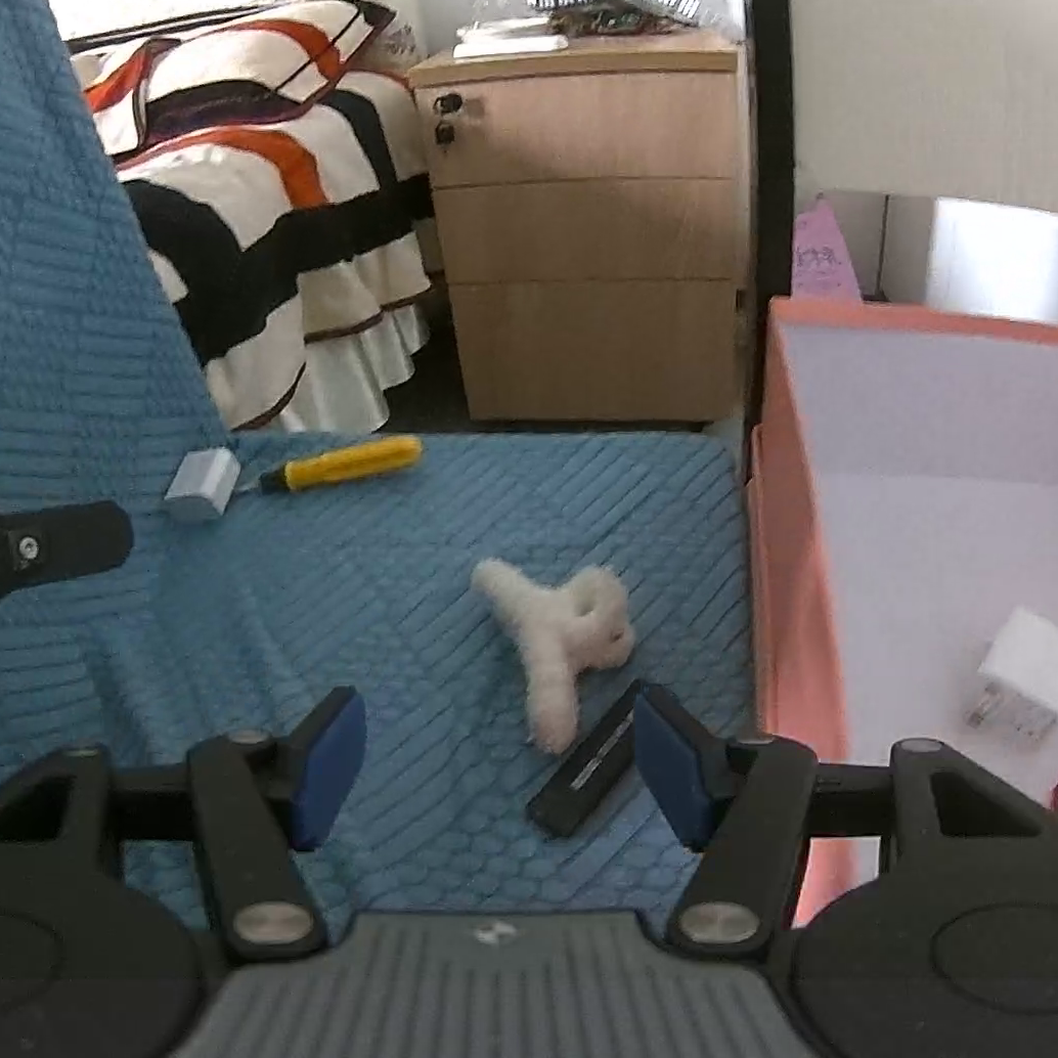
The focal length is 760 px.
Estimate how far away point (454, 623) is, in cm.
39.7
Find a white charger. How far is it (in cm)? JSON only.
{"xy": [1029, 685], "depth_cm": 27.6}
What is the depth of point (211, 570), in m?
0.462
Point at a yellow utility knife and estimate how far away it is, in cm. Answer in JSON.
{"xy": [344, 465], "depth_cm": 49.6}
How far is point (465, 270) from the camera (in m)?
1.014
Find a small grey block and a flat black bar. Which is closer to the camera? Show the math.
Small grey block: pixel (203, 485), depth ≈ 48.6 cm
Flat black bar: pixel (584, 782), depth ≈ 30.2 cm
Depths: 30.2 < 48.6
Answer: flat black bar
